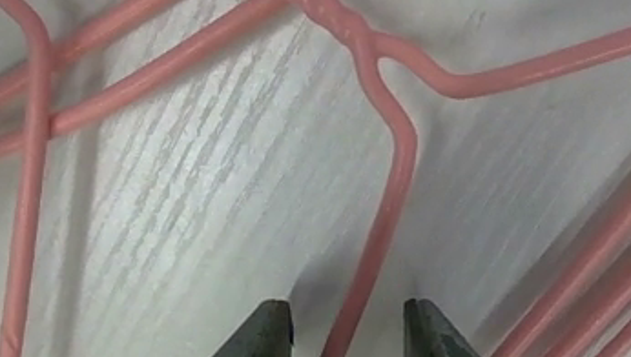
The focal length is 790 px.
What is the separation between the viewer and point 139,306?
161mm

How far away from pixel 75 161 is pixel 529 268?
9.0 cm

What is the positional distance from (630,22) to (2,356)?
0.460ft

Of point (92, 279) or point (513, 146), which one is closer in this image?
point (513, 146)

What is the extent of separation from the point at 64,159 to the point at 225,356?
65 millimetres

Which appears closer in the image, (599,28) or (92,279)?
(599,28)

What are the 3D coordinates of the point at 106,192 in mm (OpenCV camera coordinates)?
(-41, 3, 157)

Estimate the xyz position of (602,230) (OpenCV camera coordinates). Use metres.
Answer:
(0.052, 0.009, 0.140)

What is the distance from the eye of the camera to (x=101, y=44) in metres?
0.151

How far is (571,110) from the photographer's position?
13.8 centimetres

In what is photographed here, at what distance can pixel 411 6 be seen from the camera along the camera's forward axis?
5.50 inches

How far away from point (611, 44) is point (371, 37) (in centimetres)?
4.1

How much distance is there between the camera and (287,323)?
0.135 m

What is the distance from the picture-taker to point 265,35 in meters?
0.146

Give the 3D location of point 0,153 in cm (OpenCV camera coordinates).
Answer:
(-6.2, -0.5, 15.9)

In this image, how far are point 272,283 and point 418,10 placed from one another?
5.9cm

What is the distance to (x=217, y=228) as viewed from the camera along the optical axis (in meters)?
0.154

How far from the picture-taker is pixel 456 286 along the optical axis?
0.148m

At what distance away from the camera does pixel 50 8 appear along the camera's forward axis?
0.152 m
